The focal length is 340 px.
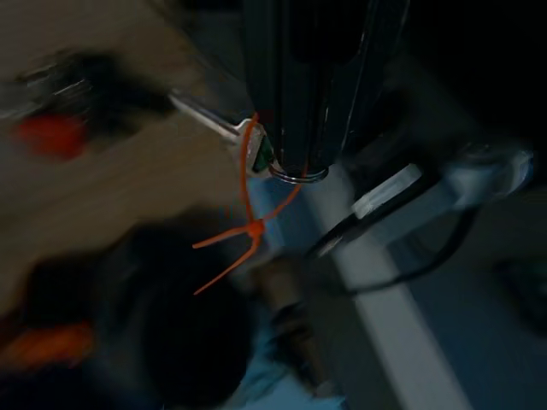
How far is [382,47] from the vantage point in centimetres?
6.3

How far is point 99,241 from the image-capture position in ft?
1.226

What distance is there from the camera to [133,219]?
1.195ft

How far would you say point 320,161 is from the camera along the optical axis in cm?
9.6

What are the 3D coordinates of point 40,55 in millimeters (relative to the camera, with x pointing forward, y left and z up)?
(212, 147, 96)

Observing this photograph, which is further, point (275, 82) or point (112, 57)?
point (112, 57)

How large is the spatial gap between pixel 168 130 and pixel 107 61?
0.223 ft

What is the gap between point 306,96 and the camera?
0.071m

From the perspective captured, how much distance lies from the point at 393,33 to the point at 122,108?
23.5 cm

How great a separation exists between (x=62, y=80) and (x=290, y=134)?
0.678ft

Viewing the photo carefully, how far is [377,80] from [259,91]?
0.025 m

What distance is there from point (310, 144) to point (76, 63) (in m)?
0.206

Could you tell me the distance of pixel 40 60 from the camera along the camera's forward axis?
213 millimetres

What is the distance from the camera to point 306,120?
3.06 inches

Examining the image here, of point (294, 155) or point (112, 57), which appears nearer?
point (294, 155)

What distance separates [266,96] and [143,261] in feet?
1.025

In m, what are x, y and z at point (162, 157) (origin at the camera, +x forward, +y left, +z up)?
(0.304, 0.100, 0.046)

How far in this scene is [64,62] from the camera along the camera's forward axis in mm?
216

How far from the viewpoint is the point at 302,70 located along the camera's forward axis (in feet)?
0.216

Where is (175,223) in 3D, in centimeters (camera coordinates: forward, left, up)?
(38.8, 11.3, -1.6)
